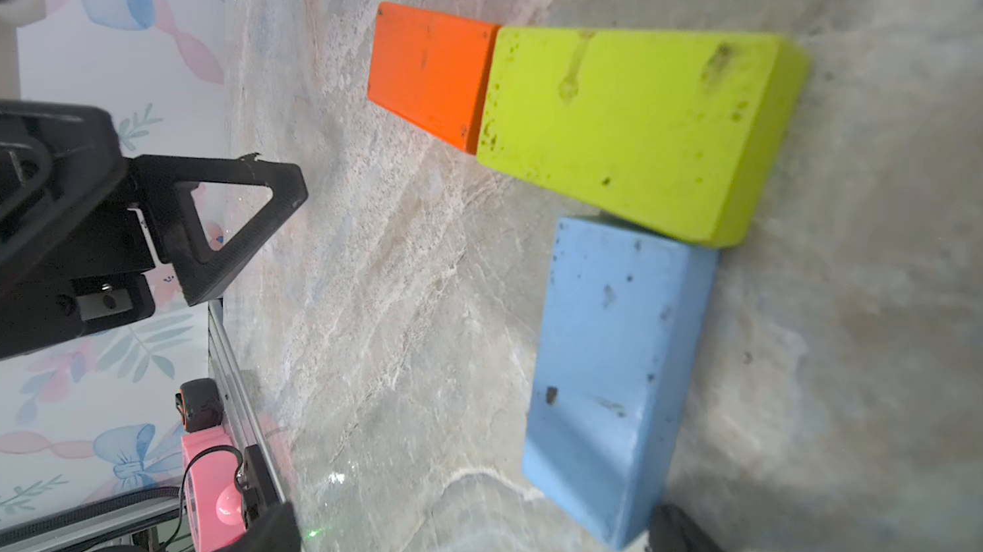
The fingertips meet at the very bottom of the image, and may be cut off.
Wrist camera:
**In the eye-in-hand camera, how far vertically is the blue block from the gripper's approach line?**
Up: 3.3 centimetres.

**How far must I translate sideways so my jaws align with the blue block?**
Right: 2.6 centimetres.

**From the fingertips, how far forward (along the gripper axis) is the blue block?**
Roughly 0.8 centimetres.

